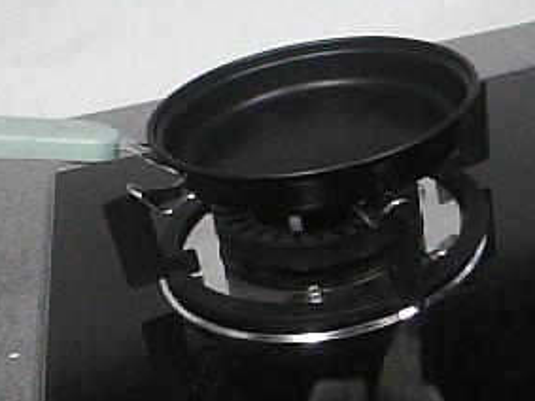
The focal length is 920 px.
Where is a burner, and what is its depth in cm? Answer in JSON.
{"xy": [297, 280], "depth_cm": 45.1}
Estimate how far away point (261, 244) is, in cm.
44.9
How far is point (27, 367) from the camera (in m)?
0.453
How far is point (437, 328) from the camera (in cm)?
43.3
